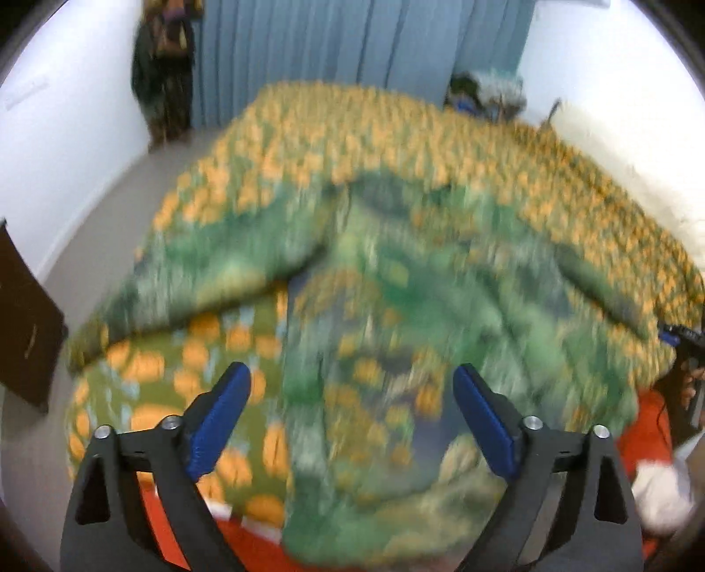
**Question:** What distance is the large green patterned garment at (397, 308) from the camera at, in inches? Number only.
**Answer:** 12.2

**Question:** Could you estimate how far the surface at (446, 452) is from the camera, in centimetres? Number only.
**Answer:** 19.9

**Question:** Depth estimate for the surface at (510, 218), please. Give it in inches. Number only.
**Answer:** 19.9

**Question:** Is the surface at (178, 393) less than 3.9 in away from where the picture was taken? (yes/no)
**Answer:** No

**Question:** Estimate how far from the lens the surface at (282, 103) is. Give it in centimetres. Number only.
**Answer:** 91.9

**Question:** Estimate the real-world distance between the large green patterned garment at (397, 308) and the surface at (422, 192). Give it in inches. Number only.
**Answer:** 12.0

